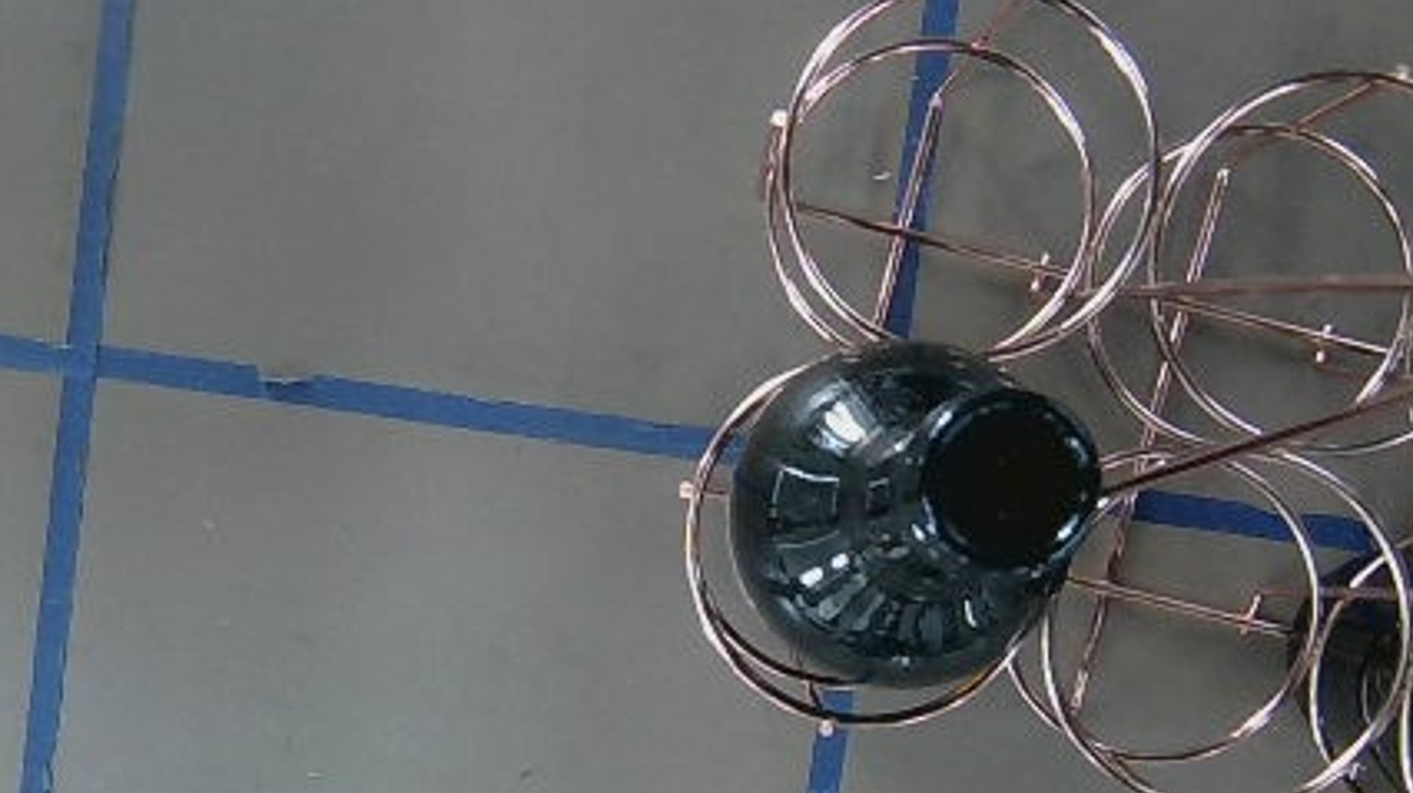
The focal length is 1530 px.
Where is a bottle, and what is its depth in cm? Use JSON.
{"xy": [913, 489], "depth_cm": 21.7}
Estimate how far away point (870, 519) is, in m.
0.276
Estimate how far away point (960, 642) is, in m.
0.307
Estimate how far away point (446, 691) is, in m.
0.477
